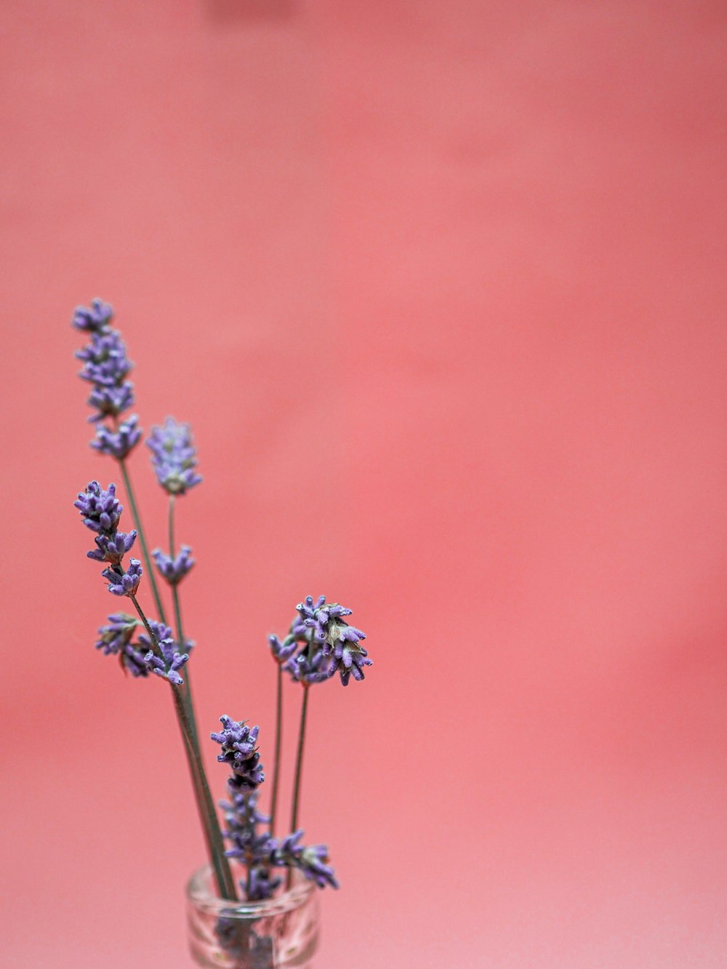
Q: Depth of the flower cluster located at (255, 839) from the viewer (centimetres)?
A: 32.7
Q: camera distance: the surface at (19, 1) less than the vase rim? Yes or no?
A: No
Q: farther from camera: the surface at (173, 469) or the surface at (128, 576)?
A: surface at (173, 469)
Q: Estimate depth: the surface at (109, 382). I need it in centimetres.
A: 34.3
